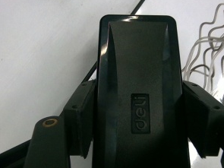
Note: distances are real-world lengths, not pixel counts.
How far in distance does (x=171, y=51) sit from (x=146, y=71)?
0.062 ft

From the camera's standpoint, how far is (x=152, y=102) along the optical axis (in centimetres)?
7.7

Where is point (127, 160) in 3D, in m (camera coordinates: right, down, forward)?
(0.007, 0.033, 0.070)

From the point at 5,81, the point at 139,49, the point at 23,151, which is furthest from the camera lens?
the point at 5,81

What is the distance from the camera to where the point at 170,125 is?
7.4cm

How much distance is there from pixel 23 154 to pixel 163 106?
61mm

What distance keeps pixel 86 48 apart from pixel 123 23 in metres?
0.058

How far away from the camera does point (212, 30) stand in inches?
5.28

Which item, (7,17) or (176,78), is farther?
(7,17)

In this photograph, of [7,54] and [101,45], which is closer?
[101,45]

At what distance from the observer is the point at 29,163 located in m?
0.047

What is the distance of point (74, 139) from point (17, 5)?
0.497ft

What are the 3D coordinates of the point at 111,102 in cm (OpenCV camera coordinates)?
(0.0, 0.9, 7.8)

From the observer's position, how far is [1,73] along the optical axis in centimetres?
13.9

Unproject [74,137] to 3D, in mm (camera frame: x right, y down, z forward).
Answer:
(-15, 21, 67)

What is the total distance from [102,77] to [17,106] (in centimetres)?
8.6

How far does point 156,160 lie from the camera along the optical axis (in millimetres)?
70

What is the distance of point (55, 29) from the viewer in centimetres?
14.8

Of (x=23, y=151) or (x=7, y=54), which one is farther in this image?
(x=7, y=54)

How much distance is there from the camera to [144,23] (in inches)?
3.51

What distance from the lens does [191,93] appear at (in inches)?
2.92

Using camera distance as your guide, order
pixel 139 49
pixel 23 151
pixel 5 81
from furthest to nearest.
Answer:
1. pixel 5 81
2. pixel 139 49
3. pixel 23 151

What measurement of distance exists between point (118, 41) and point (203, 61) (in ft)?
0.266
